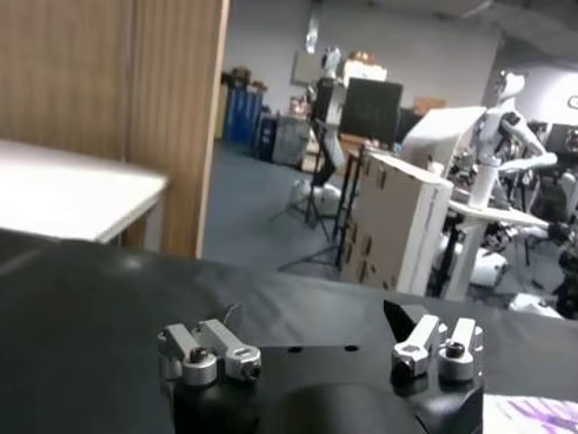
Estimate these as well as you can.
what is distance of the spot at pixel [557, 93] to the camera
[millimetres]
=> 6021
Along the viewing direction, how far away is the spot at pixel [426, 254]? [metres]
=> 1.323
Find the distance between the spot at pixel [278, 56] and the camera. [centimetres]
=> 672.4
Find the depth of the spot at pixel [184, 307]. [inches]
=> 18.1
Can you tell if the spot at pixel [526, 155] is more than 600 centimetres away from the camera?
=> No
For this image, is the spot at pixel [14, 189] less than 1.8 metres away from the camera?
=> Yes
